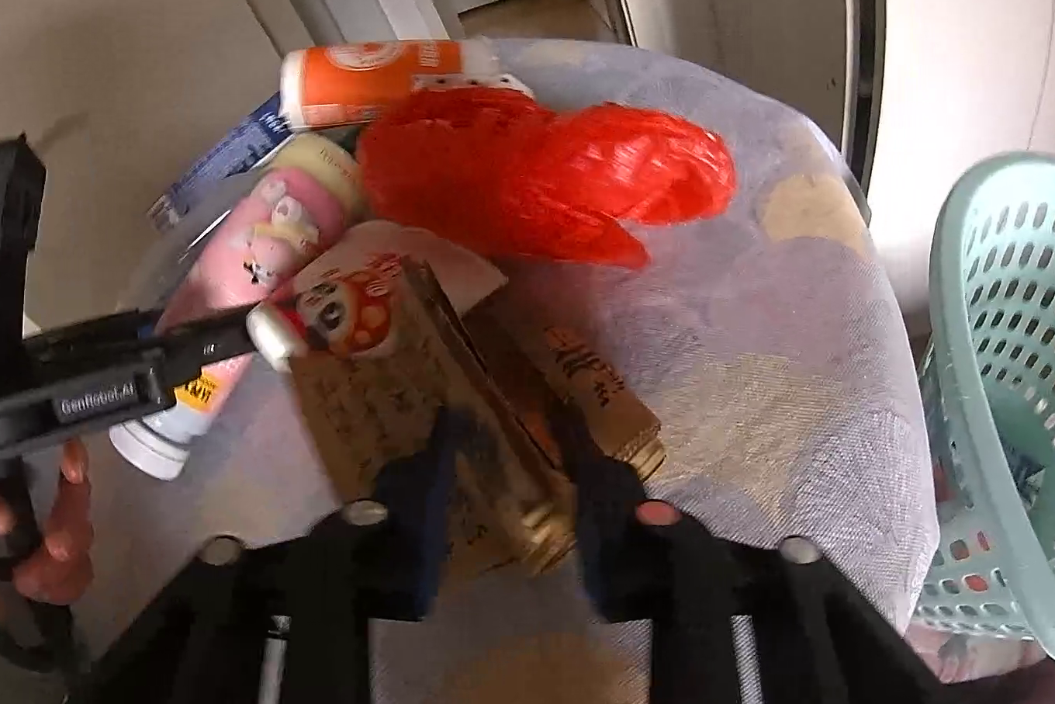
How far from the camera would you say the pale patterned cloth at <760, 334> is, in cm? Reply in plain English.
The pale patterned cloth at <760, 334> appears at a camera distance of 14.1 centimetres.
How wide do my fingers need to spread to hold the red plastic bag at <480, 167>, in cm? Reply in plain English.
The span of the red plastic bag at <480, 167> from edge to edge is 4.8 centimetres.
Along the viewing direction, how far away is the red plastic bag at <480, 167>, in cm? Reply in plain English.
The red plastic bag at <480, 167> appears at a camera distance of 14.6 centimetres.
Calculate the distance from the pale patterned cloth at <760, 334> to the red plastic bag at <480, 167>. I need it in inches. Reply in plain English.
The 3D distance between the pale patterned cloth at <760, 334> and the red plastic bag at <480, 167> comes to 4.1 inches.
